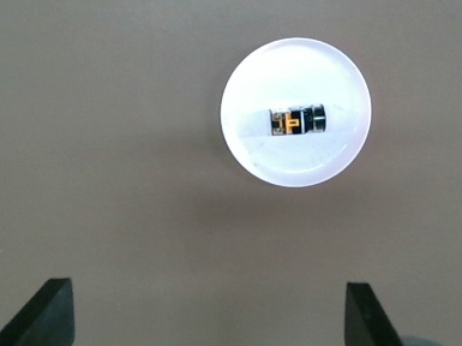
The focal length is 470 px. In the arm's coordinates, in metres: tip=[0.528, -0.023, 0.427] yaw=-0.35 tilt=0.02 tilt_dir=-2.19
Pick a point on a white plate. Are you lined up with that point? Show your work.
White plate: at (291, 73)
Going straight down, the gripper lands at: (234, 124)
Offset right in the image ≈ 0.072 m
Offset up in the image ≈ 0.063 m
Image right, in the arm's axes = (cos(yaw), sin(yaw)) = (cos(-0.35), sin(-0.35)) = (0.939, -0.343)
Image up, in the arm's axes = (-sin(yaw), cos(yaw)) = (0.343, 0.939)
Move = offset right · image right + offset up · image up = 0.072 · (0.939, -0.343) + 0.063 · (0.343, 0.939) = (0.089, 0.034) m
New position = tip + move = (0.528, -0.023) + (0.089, 0.034) = (0.617, 0.011) m
Length of the move = √(0.089² + 0.034²) = 0.095 m
Lined up (within 0.02 m)? 0.095 ≥ 0.02, so no
